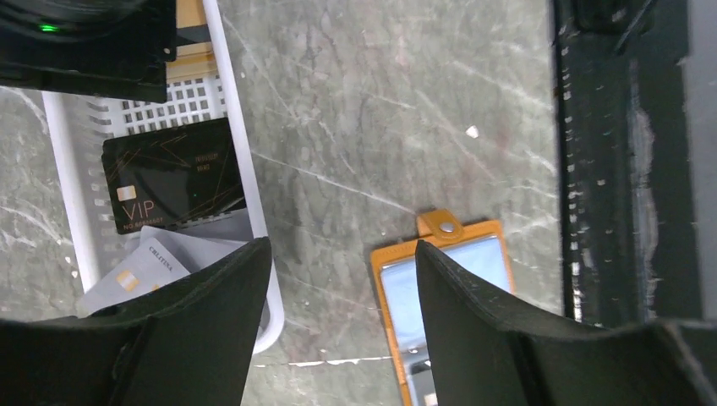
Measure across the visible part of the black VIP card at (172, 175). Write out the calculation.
Real size ≈ 6.5 cm
Opposite edges: (163, 129), (182, 222)
Size in pixels = sqrt((182 - 163)^2 + (222 - 129)^2) = 95 px
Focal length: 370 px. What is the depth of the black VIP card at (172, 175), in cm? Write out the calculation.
Depth = focal length * real size / size in pixels = 370 * 6.5 / 95 = 25.3 cm
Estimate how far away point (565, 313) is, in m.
0.29
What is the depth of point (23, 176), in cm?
24.4
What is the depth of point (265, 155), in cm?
26.8
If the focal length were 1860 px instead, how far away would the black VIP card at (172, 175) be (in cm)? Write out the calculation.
Depth = focal length * real size / size in pixels = 1860 * 6.5 / 95 = 127.3 cm
